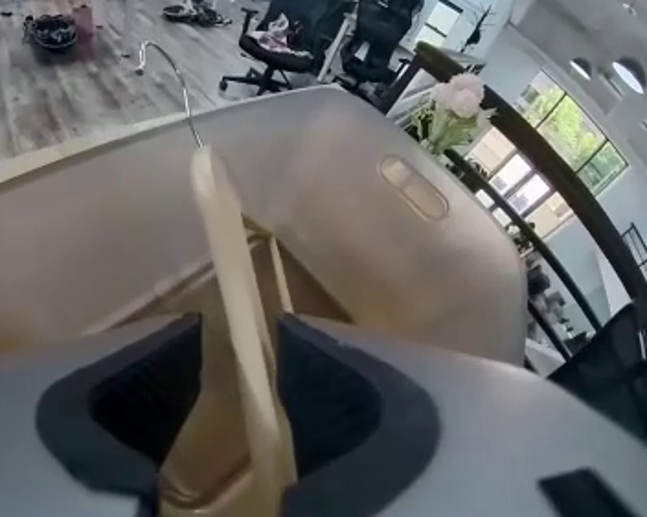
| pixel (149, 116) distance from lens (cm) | 127 |
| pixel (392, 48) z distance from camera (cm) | 193 |
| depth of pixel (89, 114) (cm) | 105 |
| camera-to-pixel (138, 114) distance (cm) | 123 |
